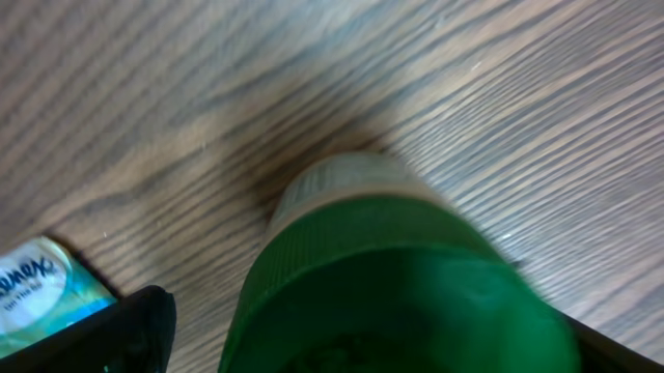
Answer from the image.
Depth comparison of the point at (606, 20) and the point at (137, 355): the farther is the point at (606, 20).
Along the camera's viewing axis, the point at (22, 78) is 12.2cm out.
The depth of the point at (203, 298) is 14.9cm.
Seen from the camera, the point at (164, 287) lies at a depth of 14.7cm.
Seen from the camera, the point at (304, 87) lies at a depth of 12.5cm.
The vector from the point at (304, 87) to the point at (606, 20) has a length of 11.3cm.
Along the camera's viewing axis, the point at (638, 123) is 13.2cm out.
